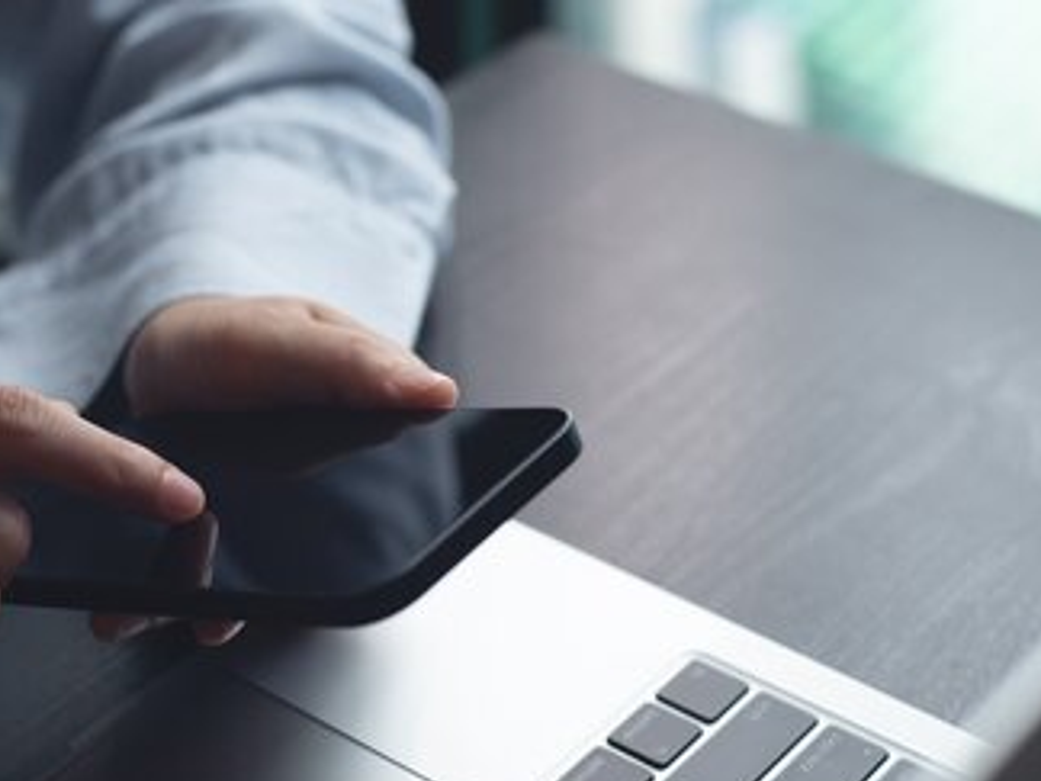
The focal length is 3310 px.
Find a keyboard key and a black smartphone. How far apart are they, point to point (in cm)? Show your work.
Keyboard key: at (740, 753), depth ≈ 78.5 cm
Black smartphone: at (300, 512), depth ≈ 82.2 cm
Difference in the image plane ≈ 11.9 cm
Depth difference = 82.2 − 78.5 = 3.7 cm
Total distance = √(difference in the image plane² + depth difference²) = √(11.9² + 3.7²) = 12.5 cm
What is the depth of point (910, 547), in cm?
86.6
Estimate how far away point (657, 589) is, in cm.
85.0
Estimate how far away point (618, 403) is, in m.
0.929
